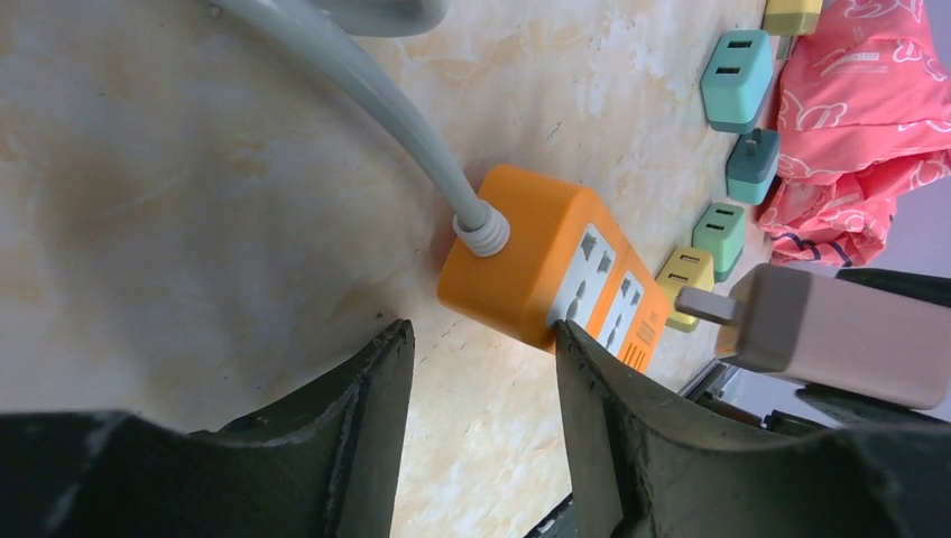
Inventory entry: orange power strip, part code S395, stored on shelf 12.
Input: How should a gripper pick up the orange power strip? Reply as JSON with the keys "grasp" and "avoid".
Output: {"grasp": "hold the opposite sides of the orange housing", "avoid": "pulling on the cord or pushing into the sockets"}
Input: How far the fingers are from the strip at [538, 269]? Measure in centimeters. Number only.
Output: 3.0
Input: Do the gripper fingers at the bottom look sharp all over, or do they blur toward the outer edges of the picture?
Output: They blur toward the outer edges
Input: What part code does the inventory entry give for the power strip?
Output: S395
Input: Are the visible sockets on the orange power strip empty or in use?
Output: Empty
